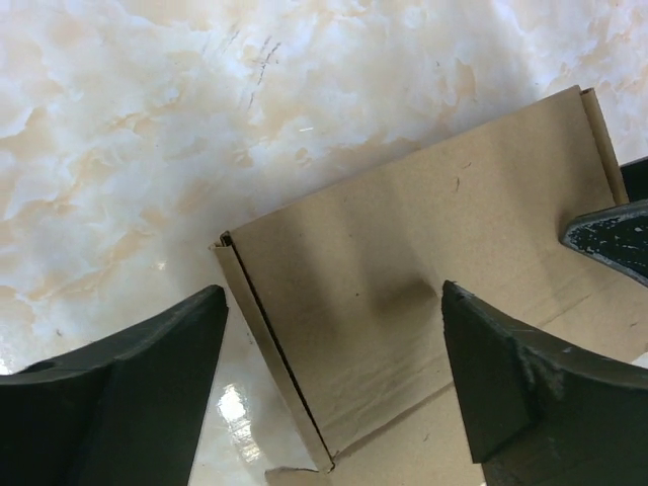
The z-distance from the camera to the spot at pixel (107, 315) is 16.3 cm.
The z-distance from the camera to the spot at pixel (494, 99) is 22.9 cm.
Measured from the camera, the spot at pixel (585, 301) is 17.9 cm away.
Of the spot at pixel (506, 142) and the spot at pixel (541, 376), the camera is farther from the spot at pixel (506, 142).
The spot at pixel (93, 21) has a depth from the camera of 16.2 cm.
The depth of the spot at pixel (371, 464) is 14.5 cm.
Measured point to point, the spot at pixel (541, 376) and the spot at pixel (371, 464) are 9.2 cm apart.
